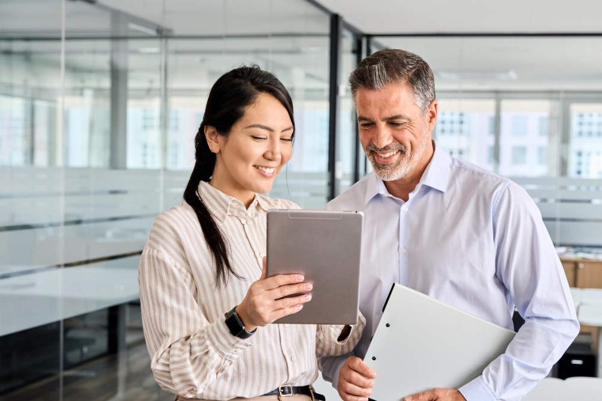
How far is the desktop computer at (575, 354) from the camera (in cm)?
470.7
